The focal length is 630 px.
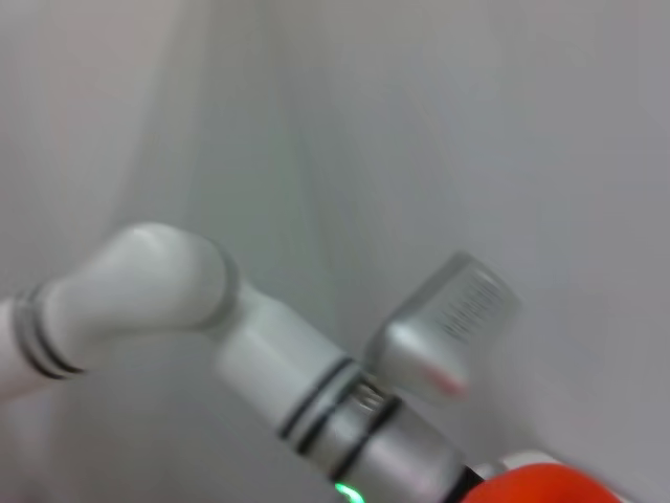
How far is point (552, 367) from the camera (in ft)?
2.401

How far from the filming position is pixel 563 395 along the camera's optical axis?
0.729m

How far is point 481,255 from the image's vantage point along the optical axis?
2.519ft

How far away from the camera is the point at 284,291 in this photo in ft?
3.545

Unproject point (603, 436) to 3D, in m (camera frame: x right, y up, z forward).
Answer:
(0.282, -0.198, 0.692)

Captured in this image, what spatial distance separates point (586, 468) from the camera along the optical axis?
0.733 m

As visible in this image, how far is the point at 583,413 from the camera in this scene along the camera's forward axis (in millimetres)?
708

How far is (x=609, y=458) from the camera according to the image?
69.4cm

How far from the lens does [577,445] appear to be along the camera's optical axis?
73.8 cm

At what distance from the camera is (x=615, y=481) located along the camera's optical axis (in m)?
0.698
